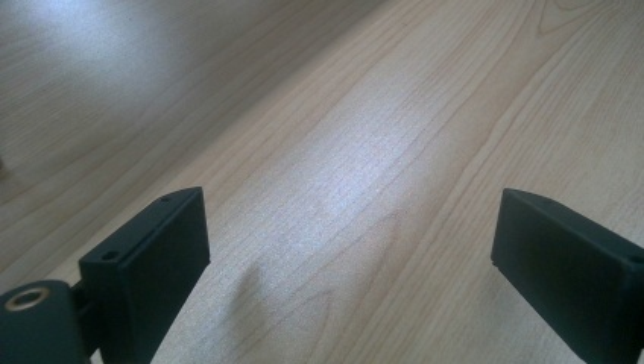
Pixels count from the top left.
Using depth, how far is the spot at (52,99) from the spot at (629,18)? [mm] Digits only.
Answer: 313
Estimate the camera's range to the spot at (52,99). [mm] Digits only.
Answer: 168
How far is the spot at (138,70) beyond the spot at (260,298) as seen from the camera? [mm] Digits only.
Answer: 59
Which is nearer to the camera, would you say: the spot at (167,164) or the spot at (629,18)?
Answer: spot at (167,164)
